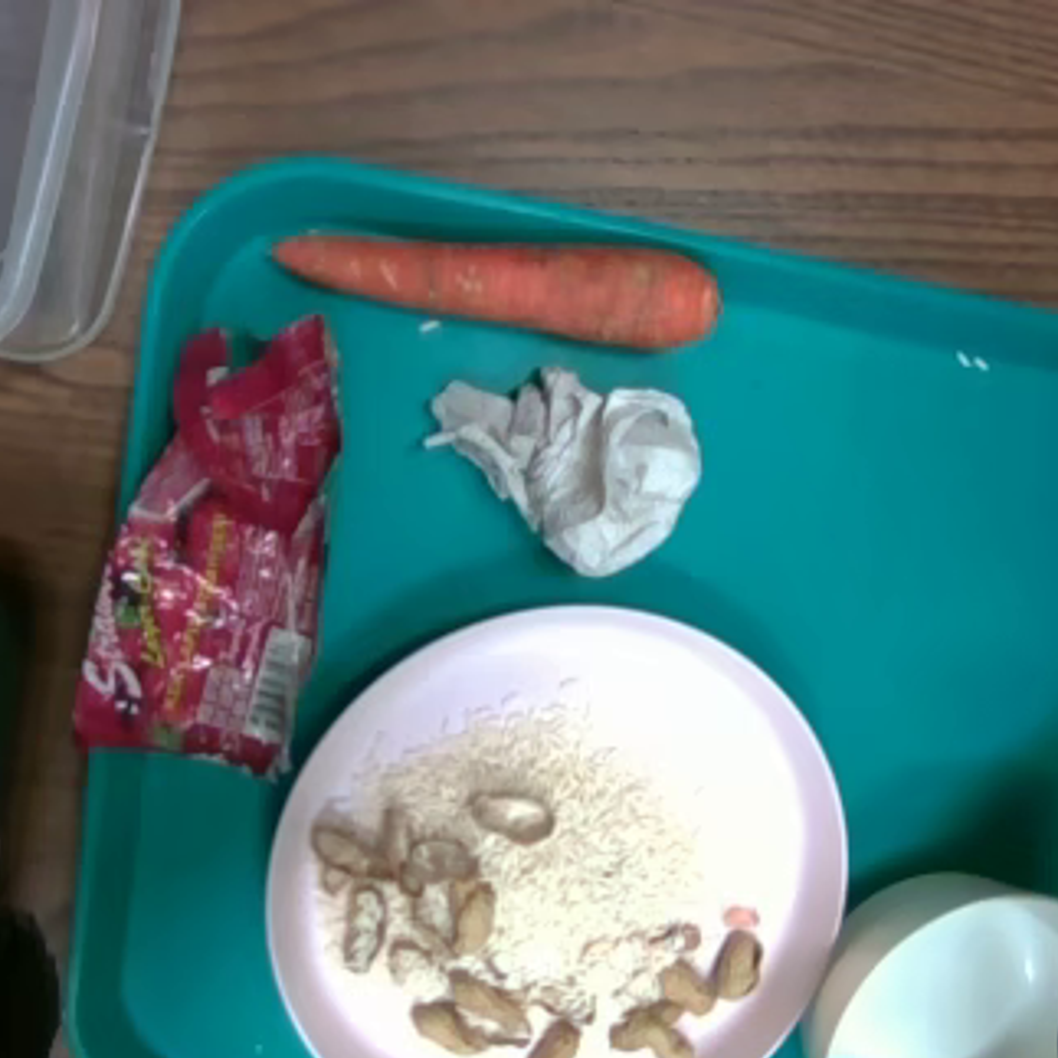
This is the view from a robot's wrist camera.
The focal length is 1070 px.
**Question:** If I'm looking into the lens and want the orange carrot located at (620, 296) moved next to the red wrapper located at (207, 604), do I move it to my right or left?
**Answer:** Right

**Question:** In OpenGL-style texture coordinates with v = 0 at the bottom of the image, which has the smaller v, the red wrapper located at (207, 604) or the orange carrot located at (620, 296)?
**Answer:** The red wrapper

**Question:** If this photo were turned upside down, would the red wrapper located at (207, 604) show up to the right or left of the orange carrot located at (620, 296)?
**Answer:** Right

